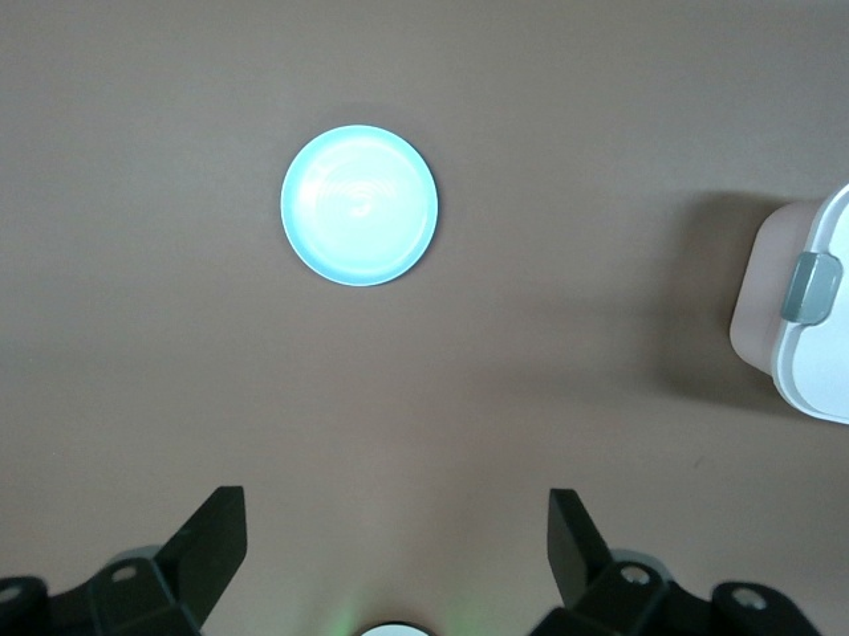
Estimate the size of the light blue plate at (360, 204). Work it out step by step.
Real span ≈ 18.6 cm
Edge pixels: (359, 125), (359, 285)
Apparent span = 285 - 125 = 160 px
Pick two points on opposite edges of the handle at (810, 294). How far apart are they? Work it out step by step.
Real span ≈ 6.8 cm
Edge pixels: (801, 325), (824, 251)
Apparent span = √((824 - 801)² + (325 - 251)²) = 77 px
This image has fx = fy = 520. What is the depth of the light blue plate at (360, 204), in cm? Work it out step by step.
Depth = focal length × real span / apparent span = 520 × 18.6 / 160 = 60.5 cm
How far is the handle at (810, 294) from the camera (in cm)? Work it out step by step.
Depth = focal length × real span / apparent span = 520 × 6.8 / 77 = 45.9 cm
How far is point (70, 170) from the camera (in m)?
0.623
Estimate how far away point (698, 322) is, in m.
0.633
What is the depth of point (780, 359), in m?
0.485
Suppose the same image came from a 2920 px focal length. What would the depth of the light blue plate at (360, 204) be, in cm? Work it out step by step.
Depth = focal length × real span / apparent span = 2920 × 18.6 / 160 = 339.5 cm
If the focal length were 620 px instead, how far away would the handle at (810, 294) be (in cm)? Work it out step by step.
Depth = focal length × real span / apparent span = 620 × 6.8 / 77 = 54.8 cm
